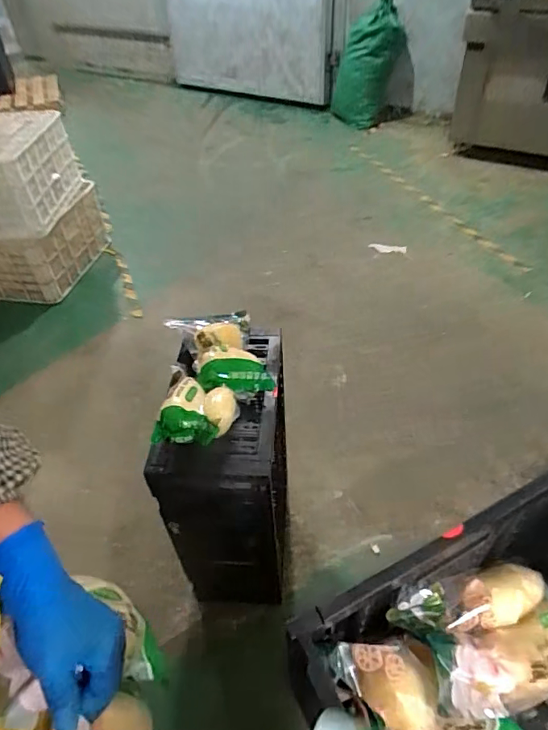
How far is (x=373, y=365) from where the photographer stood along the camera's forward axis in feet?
6.266

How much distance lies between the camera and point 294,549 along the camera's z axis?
4.435 feet

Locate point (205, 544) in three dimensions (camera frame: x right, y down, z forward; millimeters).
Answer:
(-152, 399, 1065)

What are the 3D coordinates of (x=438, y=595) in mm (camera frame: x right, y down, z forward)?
(189, 263, 548)

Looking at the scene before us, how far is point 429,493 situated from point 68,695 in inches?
51.90

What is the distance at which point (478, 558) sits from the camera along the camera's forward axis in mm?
575

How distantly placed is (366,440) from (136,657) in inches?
48.56

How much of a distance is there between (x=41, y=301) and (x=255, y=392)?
2097 millimetres

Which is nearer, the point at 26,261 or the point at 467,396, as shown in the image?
the point at 467,396

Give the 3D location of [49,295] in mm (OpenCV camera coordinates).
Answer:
(-1210, -376, 2580)

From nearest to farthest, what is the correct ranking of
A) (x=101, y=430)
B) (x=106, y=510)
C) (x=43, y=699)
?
(x=43, y=699), (x=106, y=510), (x=101, y=430)

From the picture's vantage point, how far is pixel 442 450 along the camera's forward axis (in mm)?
1563

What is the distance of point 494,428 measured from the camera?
1.581m

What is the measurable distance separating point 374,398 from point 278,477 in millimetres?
504

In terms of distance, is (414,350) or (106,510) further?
(414,350)

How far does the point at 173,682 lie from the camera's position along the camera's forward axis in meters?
1.106

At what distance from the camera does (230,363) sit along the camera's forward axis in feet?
3.104

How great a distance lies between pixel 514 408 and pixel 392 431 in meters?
0.424

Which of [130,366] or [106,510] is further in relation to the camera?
[130,366]

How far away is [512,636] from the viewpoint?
1.769ft

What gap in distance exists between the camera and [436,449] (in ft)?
5.146

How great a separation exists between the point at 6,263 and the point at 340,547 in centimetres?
224.7

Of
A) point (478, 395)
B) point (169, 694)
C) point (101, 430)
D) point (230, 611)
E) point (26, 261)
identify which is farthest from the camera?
point (26, 261)
